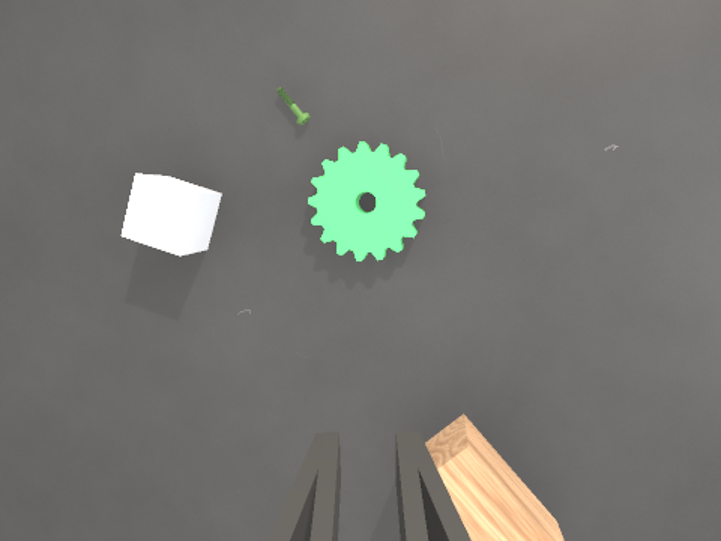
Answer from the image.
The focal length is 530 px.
### I want to know how far the gear located at <346, 202> is from the camera. Give it in inches. Number only.
8.2

### I need to know which of pixel <129, 376> and the block located at <488, 489> is farther from the camera.
pixel <129, 376>

### How far does the bolt located at <293, 107> lie from the point of view of this shot, in inches? Number only.
8.4

### I need the actual distance from the gear located at <346, 202> to the bolt located at <293, 107>, not the on-screen one. Give it in inches. Number only.
1.7

### Tell me the distance from the camera to pixel <81, 253>. Give it in inches. Number only.
9.4

### Estimate the distance that separates pixel <693, 268> and the block located at <488, 489>. Give it in inches. Number only.
4.6

### Estimate the camera's range to pixel <410, 209>. Give it in inches. Number only.
8.1

